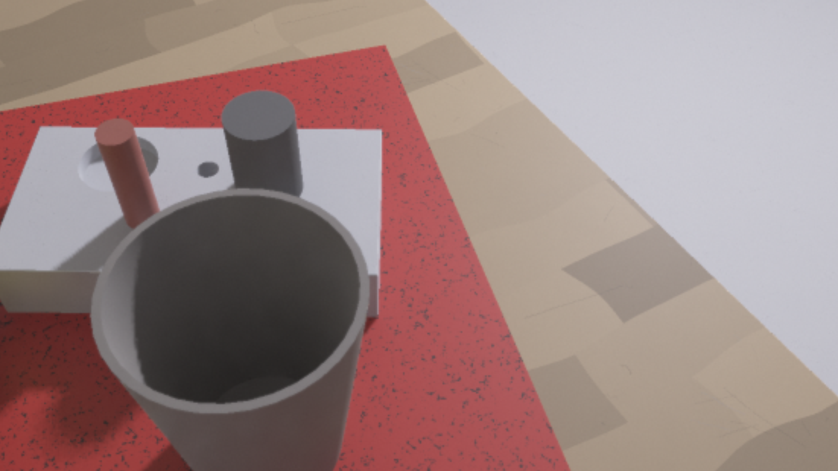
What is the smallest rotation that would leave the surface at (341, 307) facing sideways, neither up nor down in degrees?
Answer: 7
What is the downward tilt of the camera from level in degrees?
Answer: 50
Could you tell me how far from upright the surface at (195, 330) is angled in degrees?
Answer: 7
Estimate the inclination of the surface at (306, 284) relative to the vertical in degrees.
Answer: 7
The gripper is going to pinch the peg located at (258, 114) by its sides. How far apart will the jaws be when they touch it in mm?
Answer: 31
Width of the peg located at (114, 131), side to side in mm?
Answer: 16
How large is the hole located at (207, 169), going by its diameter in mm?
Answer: 11
